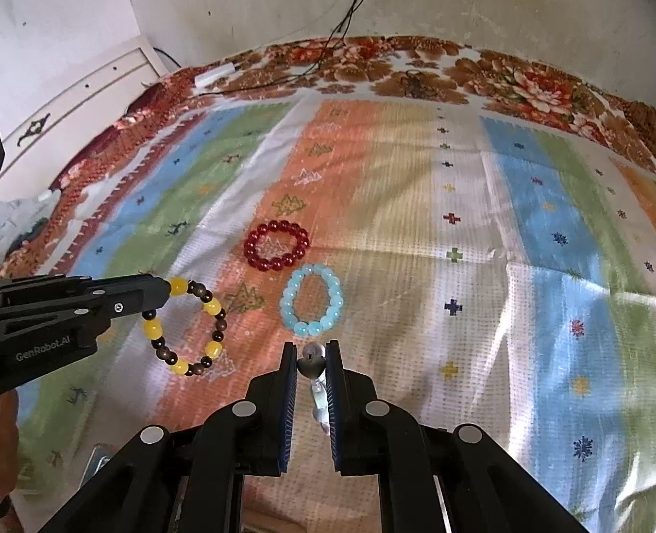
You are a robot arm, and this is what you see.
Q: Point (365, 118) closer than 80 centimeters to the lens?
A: yes
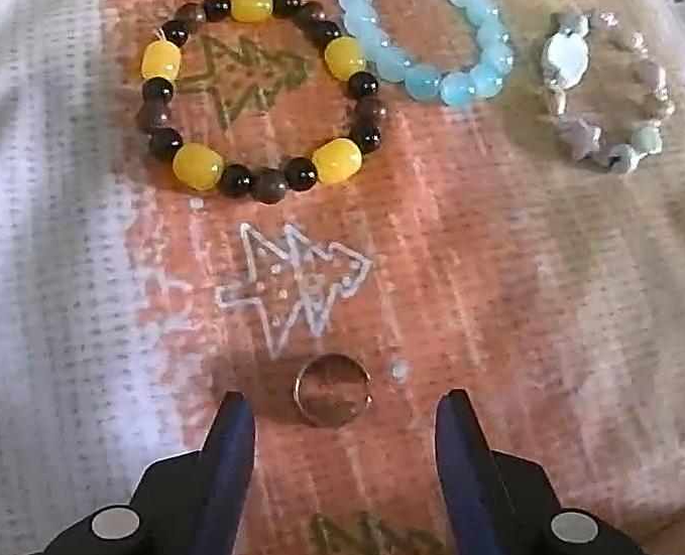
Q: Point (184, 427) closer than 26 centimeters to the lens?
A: yes
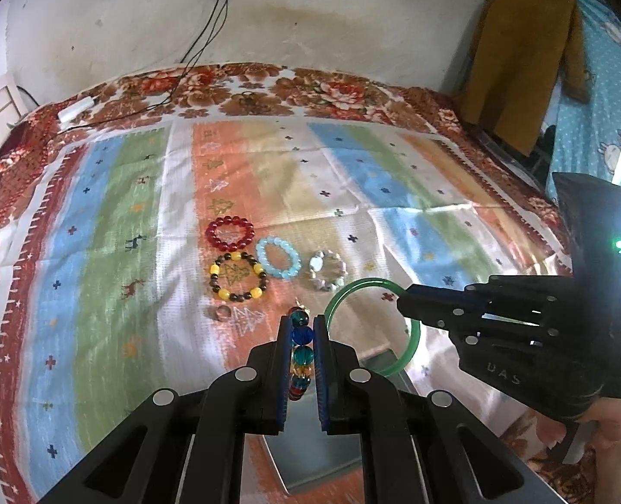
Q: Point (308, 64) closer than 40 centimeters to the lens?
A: no
